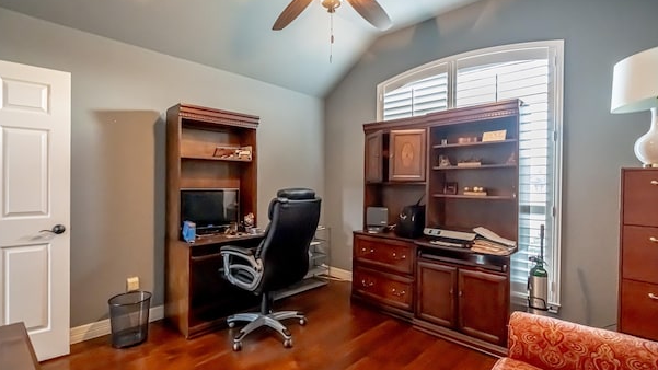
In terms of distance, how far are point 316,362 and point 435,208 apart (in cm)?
174

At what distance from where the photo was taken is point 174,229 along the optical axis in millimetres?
2871

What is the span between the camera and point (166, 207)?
3012mm

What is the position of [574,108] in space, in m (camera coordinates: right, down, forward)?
(1.95, -0.60, 2.52)

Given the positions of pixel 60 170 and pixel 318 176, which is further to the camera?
pixel 318 176

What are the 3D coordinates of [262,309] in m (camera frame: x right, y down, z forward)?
(-0.56, 1.05, 2.76)

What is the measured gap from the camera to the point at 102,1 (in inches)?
95.5

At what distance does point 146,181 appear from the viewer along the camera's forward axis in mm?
2921

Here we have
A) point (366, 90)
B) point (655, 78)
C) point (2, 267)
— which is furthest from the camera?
point (366, 90)

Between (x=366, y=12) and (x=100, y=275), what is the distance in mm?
2907

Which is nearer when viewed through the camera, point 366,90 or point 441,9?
point 441,9

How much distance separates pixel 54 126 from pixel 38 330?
1.41 m

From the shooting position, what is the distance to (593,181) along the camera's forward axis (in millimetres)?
2441

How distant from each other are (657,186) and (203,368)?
115 inches

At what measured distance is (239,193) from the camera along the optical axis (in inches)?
137

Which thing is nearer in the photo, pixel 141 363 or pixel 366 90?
pixel 141 363

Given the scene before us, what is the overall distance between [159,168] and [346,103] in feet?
7.75

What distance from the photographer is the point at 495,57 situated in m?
2.94

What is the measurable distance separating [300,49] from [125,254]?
2.64 metres

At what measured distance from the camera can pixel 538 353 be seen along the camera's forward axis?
1.46 m

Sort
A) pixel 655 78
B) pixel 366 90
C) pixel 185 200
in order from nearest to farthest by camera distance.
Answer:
pixel 655 78
pixel 185 200
pixel 366 90

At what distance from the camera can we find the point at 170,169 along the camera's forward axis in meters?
2.96

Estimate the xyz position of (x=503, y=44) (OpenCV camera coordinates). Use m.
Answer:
(1.59, -1.28, 2.90)
